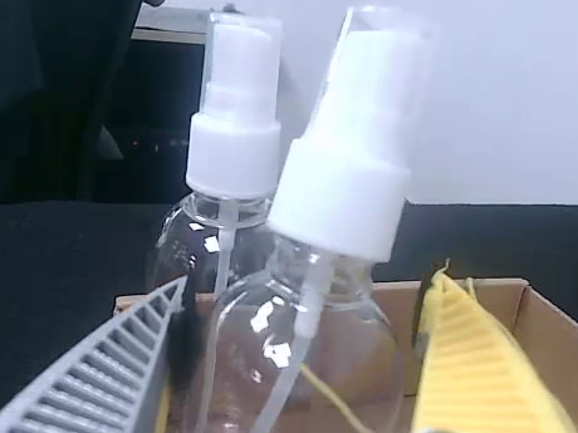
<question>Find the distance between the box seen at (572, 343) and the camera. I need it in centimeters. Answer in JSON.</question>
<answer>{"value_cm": 19.8}</answer>
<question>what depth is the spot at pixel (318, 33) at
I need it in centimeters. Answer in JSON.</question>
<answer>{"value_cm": 162.9}</answer>
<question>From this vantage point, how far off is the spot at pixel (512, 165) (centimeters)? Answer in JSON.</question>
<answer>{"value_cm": 104.7}</answer>
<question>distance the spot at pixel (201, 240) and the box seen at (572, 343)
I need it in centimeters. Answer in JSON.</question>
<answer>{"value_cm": 13.3}</answer>
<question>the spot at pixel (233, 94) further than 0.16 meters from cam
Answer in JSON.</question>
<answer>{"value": false}</answer>
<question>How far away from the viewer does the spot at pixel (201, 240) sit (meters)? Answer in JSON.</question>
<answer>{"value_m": 0.141}</answer>
